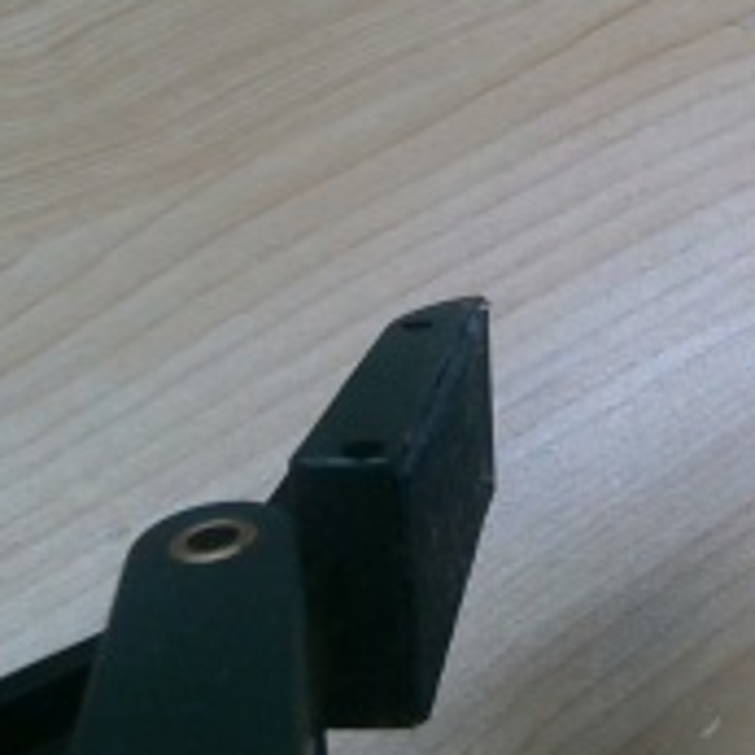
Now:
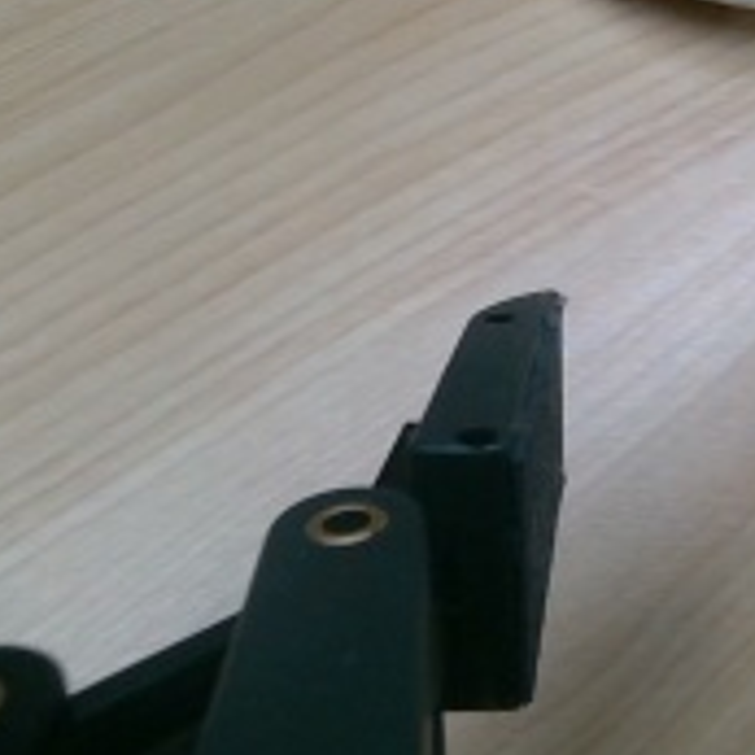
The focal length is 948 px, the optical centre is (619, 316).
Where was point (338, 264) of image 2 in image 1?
[605, 302]
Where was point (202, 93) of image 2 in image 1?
[458, 117]
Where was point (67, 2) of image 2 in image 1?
[320, 17]
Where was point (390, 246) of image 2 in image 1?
[656, 288]
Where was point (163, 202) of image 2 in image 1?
[427, 226]
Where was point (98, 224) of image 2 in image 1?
[364, 244]
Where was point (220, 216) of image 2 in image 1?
[484, 244]
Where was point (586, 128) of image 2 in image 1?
out of view
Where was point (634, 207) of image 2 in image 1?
out of view
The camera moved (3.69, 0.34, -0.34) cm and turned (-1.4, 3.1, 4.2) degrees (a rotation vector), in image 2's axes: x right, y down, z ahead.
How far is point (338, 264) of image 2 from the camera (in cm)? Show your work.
Same point in image 1: (605, 302)
Lens distortion: small
With the camera's turn undone = (605, 302) rotated by (1.4, -3.1, -4.2) degrees = (552, 282)
Parallax in x = 552 - 338 = 214 px
Pixels from centre = 552 - 619 = -67 px
Depth = (focal length * move right - pixels from centre * move ahead) / parallax = (948 * 3.69 - (-67) * (-0.34)) / 214 = (3498.12 - 22.78) / 214 = 3475.34 / 214 = 16.2 cm
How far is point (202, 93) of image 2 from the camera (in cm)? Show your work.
Same point in image 1: (458, 117)
Lens distortion: small
With the camera's turn undone = (458, 117) rotated by (1.4, -3.1, -4.2) degrees = (388, 105)
Parallax in x = 388 - 202 = 186 px
Pixels from centre = 388 - 619 = -231 px
Depth = (focal length * move right - pixels from centre * move ahead) / parallax = (948 * 3.69 - (-231) * (-0.34)) / 186 = (3498.12 - 78.54) / 186 = 3419.58 / 186 = 18.4 cm
